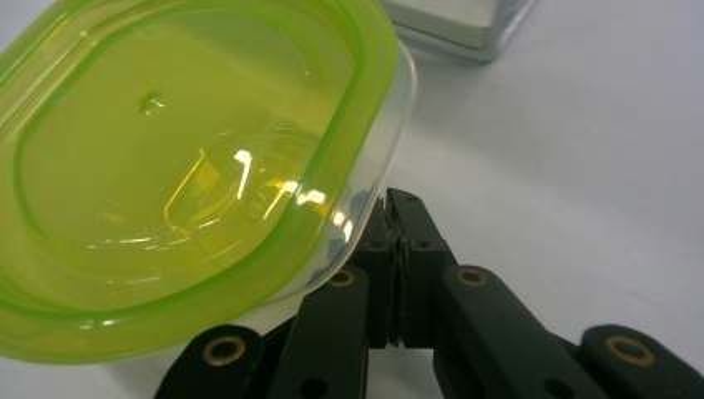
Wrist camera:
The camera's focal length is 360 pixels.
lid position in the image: <181, 167>
